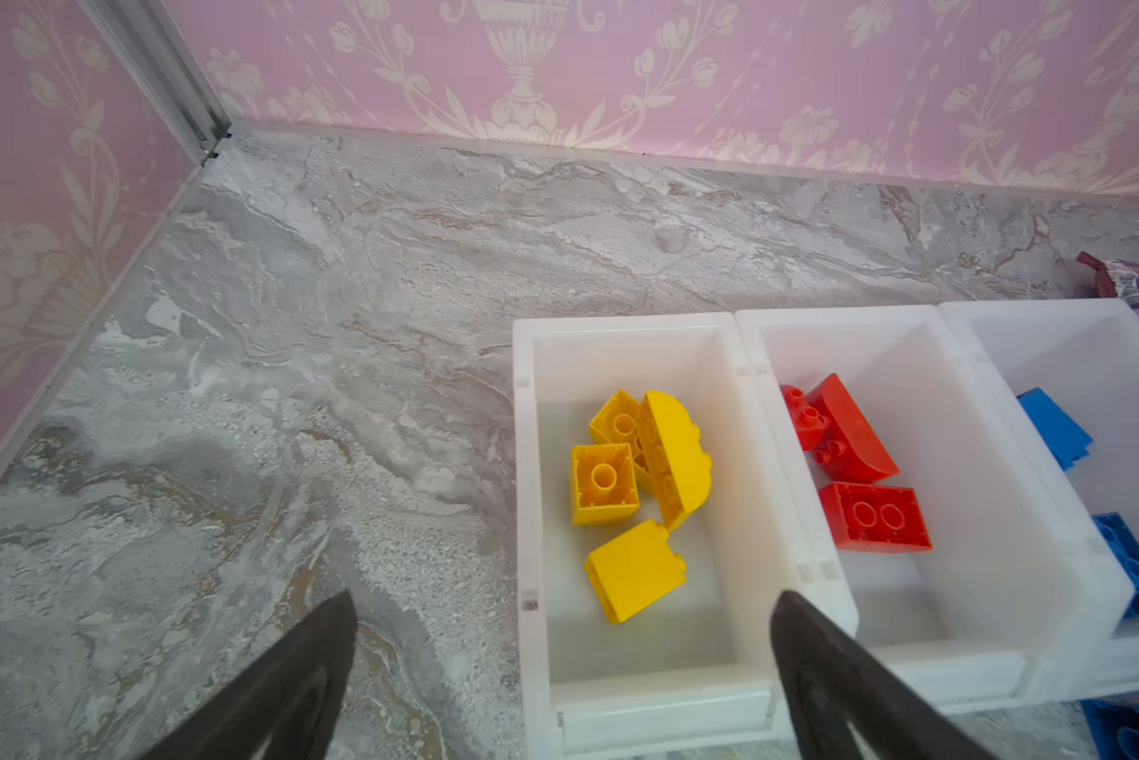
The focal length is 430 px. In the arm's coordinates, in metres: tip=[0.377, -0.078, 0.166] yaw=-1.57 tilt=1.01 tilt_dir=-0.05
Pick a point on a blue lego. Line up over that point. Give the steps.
Blue lego: pixel (1067, 439)
Going straight down, the gripper lands at: (544, 631)
Offset right in the picture ≈ 0.316 m
Offset up in the picture ≈ 0.093 m
Picture right, in the arm's axes = (cos(yaw), sin(yaw)) = (cos(-1.57), sin(-1.57)) = (0.001, -1.000)
Picture up, in the arm's axes = (-sin(yaw), cos(yaw)) = (1.000, 0.001)
Move = offset right × picture right + offset up × picture up = 0.316 × (0.001, -1.000) + 0.093 × (1.000, 0.001) = (0.093, -0.316) m
Goal = tip + move = (0.377, -0.078) + (0.093, -0.316) = (0.470, -0.394) m
Distance to move = √(0.093² + (-0.316)²) = 0.329 m
Lined up to begin with (within 0.02 m)? 0.329 ≥ 0.02, so no
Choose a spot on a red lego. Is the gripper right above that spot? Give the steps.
Red lego: pixel (876, 522)
Going straight down, the gripper lands at: (544, 631)
Offset right in the picture ≈ 0.190 m
Offset up in the picture ≈ 0.051 m
Picture right, in the arm's axes = (cos(yaw), sin(yaw)) = (cos(-1.57), sin(-1.57)) = (0.001, -1.000)
Picture up, in the arm's axes = (-sin(yaw), cos(yaw)) = (1.000, 0.001)
Move = offset right × picture right + offset up × picture up = 0.190 × (0.001, -1.000) + 0.051 × (1.000, 0.001) = (0.051, -0.190) m
Goal = tip + move = (0.377, -0.078) + (0.051, -0.190) = (0.428, -0.268) m
Distance to move = √(0.051² + (-0.190)²) = 0.197 m
Lined up (within 0.02 m)? 0.197 ≥ 0.02, so no
